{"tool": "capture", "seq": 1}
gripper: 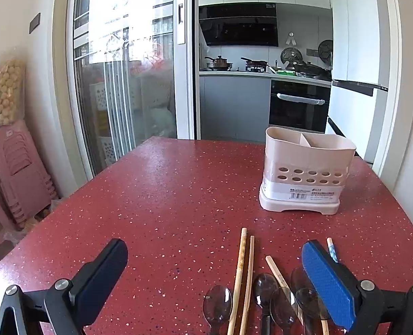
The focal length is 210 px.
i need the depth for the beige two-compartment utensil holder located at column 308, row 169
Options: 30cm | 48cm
30cm

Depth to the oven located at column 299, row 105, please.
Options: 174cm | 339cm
174cm

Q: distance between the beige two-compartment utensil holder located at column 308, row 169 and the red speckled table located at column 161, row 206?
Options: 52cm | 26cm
26cm

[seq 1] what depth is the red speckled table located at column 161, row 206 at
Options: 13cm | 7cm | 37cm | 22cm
37cm

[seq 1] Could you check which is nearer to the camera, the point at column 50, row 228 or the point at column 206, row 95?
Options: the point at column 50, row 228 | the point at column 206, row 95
the point at column 50, row 228

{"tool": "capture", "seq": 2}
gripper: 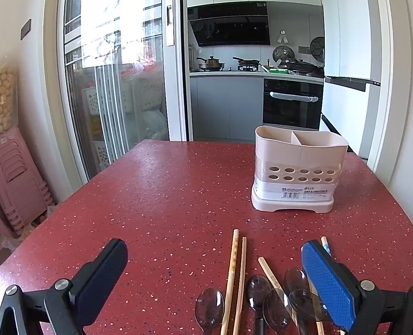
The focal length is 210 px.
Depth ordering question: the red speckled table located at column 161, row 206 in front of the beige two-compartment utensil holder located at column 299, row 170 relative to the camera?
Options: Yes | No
No

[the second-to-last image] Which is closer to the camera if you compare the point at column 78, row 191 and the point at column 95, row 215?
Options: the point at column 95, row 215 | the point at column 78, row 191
the point at column 95, row 215

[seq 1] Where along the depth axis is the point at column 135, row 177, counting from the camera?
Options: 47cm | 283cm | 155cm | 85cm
47cm

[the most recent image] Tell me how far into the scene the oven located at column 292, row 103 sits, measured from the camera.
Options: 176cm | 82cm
176cm

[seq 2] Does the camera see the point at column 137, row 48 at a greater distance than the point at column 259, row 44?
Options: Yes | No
No

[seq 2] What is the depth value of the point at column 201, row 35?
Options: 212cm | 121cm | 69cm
212cm

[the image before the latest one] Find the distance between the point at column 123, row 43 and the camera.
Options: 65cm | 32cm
65cm

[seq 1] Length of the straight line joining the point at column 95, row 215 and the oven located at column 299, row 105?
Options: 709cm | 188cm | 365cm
188cm

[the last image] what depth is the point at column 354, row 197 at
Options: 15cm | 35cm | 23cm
35cm

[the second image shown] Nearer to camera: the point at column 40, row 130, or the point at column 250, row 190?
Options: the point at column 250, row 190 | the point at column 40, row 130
the point at column 250, row 190

